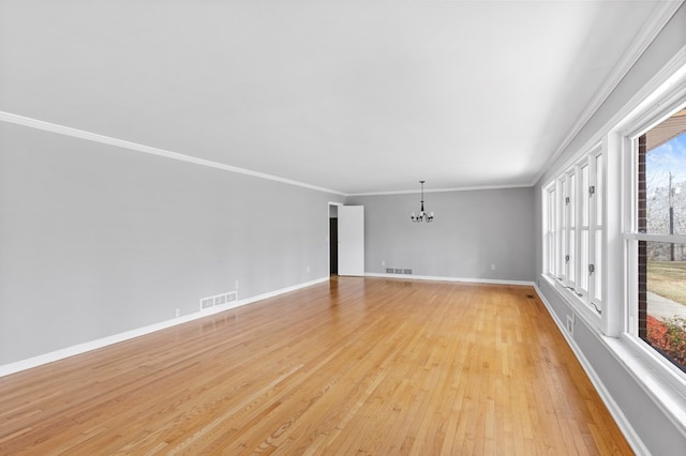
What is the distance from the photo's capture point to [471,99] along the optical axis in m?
2.79

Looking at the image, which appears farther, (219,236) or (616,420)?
(219,236)

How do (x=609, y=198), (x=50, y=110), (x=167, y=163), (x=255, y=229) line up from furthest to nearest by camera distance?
(x=255, y=229) → (x=167, y=163) → (x=50, y=110) → (x=609, y=198)

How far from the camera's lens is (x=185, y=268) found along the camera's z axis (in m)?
4.95

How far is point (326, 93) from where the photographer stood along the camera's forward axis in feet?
8.70

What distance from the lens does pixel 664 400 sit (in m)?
1.65

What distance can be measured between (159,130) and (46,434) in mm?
2858

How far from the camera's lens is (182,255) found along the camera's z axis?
4.90m

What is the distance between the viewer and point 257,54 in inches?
81.0

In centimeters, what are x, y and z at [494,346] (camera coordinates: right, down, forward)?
(180, 140, 387)

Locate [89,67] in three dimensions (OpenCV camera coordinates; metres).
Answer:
(-1.71, -1.08, 2.21)

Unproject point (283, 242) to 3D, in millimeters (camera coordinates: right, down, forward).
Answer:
(-1307, 318, 7191)

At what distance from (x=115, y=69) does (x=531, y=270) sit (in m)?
8.83

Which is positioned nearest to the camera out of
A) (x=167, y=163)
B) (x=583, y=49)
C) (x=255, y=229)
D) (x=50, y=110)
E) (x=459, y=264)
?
(x=583, y=49)

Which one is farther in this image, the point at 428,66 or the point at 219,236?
the point at 219,236

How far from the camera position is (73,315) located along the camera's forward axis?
3619 mm

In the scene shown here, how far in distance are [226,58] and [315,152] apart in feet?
8.50

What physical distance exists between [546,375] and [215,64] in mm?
3814

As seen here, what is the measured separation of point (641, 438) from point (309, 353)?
2755 millimetres

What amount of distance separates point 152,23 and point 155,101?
1.22 metres

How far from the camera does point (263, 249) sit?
21.6 feet

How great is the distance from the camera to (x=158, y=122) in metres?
3.37

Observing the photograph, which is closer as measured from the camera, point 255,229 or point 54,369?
point 54,369
